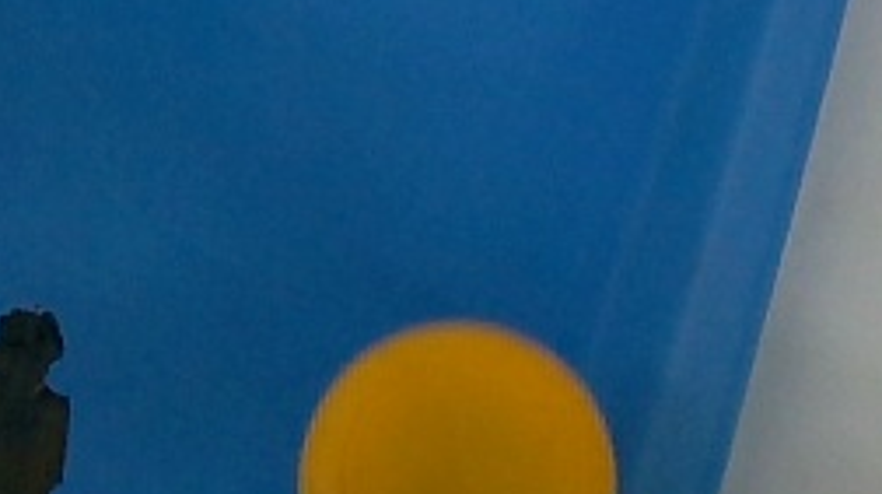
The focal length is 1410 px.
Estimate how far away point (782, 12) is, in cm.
25.8
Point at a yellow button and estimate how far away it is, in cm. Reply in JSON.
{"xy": [456, 478], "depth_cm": 16.8}
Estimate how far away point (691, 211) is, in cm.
24.8
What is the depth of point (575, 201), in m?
0.267
